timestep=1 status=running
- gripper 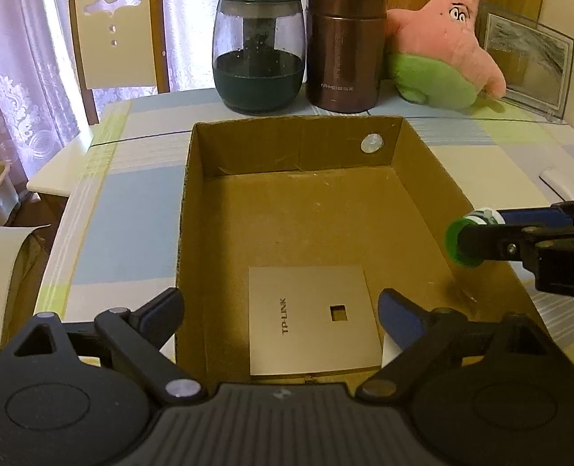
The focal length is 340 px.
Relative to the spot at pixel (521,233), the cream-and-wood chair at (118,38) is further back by 707mm.
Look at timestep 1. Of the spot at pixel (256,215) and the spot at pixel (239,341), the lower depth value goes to the spot at pixel (239,341).
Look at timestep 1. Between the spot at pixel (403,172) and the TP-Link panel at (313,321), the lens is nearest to the TP-Link panel at (313,321).
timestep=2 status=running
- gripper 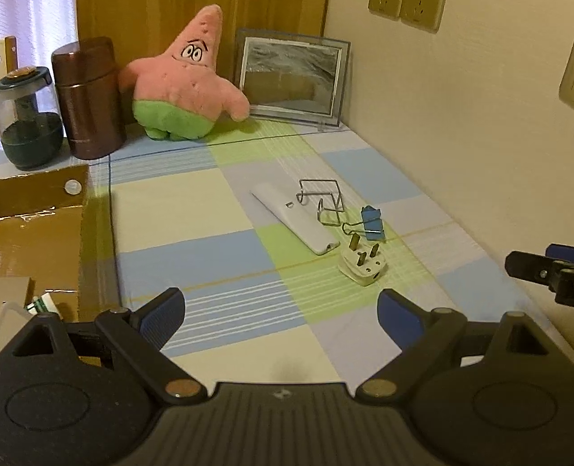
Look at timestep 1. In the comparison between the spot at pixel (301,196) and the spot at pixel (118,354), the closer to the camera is the spot at pixel (118,354).
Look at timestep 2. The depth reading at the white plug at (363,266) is 363mm.
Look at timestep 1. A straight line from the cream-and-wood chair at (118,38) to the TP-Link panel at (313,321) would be 1066mm long.
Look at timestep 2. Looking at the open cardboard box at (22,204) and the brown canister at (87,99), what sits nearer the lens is the open cardboard box.
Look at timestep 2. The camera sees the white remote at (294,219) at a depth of 421mm.
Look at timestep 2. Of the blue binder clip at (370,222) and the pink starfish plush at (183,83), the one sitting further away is the pink starfish plush.
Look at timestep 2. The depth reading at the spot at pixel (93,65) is 407mm.
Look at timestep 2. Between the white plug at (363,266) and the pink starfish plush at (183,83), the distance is 381mm.
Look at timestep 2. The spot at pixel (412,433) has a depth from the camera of 49mm.
